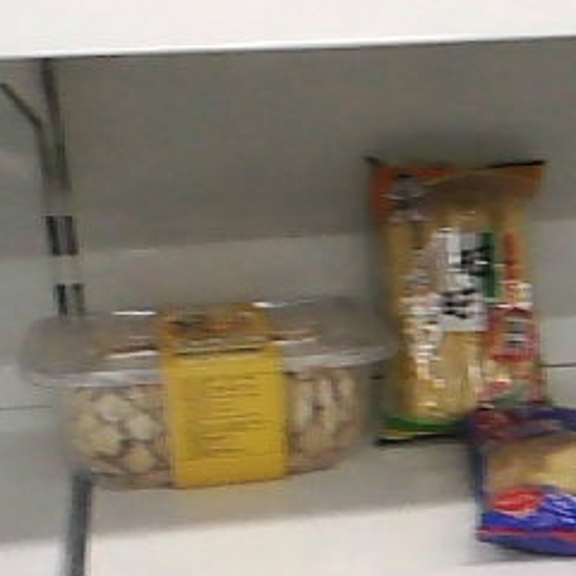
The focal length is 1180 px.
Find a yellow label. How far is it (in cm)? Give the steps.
Location: (222, 368)
Opposite edges: (169, 400), (283, 387)
Size in pixels = sqrt((283 - 169)^2 + (400 - 387)^2) = 115 px
True size ≈ 7.0 cm
Depth = focal length * true size / size in pixels = 1180 * 7.0 / 115 = 71.8 cm
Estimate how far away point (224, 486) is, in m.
0.758
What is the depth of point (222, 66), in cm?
81.5
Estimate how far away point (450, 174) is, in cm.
83.7
